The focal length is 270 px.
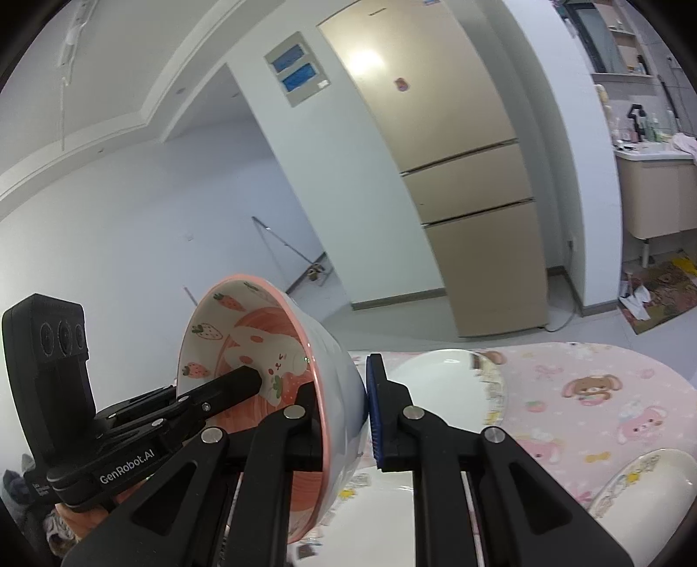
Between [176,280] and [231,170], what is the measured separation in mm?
1510

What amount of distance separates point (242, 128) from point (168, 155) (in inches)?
48.26

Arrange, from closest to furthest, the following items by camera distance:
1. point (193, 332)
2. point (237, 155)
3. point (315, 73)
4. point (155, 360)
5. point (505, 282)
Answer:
point (193, 332) → point (505, 282) → point (315, 73) → point (155, 360) → point (237, 155)

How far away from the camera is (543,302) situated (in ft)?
3.48

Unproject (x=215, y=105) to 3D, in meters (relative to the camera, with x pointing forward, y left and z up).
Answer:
(2.092, 1.408, 1.986)

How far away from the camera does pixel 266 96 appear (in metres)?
1.48

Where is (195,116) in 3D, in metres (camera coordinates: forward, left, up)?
(2.061, 1.612, 1.858)

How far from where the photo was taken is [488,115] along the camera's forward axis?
0.74 m

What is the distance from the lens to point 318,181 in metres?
1.77

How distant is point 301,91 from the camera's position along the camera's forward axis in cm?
139.3

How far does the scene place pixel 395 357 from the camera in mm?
495

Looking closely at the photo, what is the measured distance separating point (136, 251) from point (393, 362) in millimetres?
2463

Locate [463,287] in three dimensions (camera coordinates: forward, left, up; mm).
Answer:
(1215, -566, 20)

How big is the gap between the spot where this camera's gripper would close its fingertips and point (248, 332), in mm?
65

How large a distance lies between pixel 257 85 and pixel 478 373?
6.981ft

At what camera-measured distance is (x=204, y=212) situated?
249.0 centimetres

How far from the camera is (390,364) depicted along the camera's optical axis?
48.6 cm

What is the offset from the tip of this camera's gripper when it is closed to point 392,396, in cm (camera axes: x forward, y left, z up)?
(-4.1, -1.5, 0.0)

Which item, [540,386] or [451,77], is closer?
[540,386]

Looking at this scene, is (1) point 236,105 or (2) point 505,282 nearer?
(2) point 505,282

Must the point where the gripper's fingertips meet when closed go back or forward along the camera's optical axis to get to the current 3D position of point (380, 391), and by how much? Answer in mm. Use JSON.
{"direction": "back", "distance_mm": 38}

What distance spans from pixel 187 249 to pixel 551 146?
9.853 feet

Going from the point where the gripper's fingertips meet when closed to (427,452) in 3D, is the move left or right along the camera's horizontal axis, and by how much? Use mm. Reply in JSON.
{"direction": "right", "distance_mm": 20}

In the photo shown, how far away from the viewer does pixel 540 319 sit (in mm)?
1116

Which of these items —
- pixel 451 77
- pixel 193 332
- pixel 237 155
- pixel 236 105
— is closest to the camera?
pixel 193 332

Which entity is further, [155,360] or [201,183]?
[201,183]

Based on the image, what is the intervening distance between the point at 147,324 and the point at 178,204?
1.24 metres
